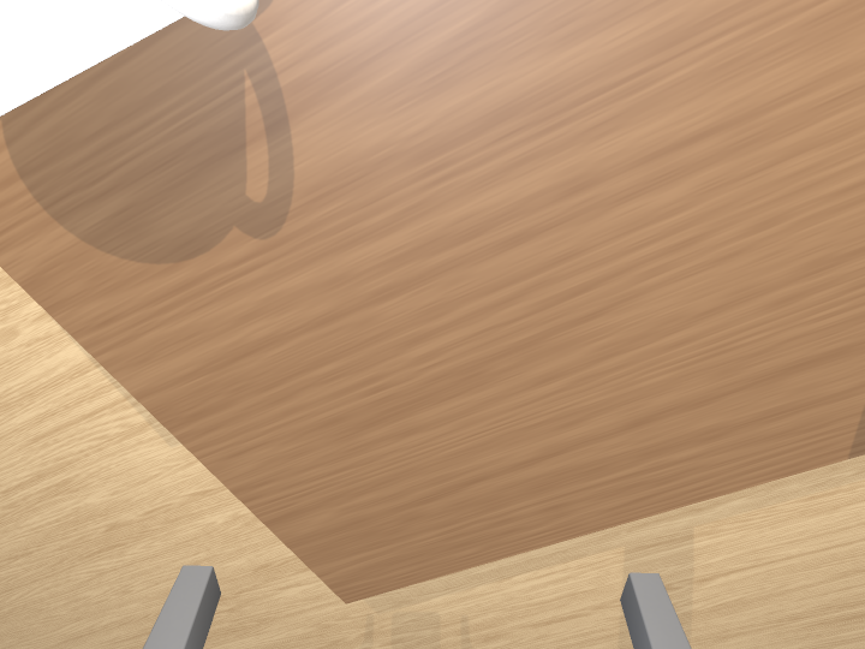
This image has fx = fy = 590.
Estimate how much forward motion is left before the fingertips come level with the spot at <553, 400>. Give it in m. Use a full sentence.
Along the tool axis, the spot at <553, 400> sits beyond the tool tip by 0.172 m.

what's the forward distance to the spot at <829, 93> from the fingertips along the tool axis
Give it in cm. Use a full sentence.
Looking down the gripper's axis, the fingertips are behind the spot at <829, 93> by 16.9 cm.

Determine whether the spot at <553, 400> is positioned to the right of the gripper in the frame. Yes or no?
yes

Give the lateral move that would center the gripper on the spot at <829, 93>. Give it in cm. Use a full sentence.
The lateral shift required before the jaws line up with the spot at <829, 93> is 15.7 cm right.

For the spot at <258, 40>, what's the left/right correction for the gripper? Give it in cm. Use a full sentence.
The TCP must translate sideways to align with the spot at <258, 40>, by 6.5 cm left.

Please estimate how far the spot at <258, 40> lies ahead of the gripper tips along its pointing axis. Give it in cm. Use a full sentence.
The axial distance from the jaws to the spot at <258, 40> is 17.5 cm.

